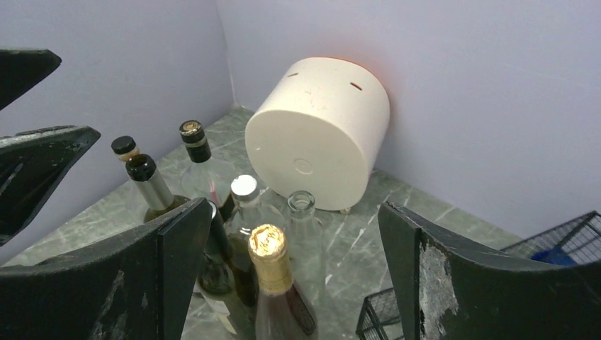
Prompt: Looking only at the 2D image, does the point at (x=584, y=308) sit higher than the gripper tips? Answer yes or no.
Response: No.

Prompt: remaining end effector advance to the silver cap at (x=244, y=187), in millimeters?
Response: That'd be 142 mm.

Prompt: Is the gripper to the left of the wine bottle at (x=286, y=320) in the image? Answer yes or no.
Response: No

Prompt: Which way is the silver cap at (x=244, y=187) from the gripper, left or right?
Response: For the silver cap at (x=244, y=187), it's left.

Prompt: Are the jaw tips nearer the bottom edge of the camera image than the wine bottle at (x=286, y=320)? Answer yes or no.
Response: No.

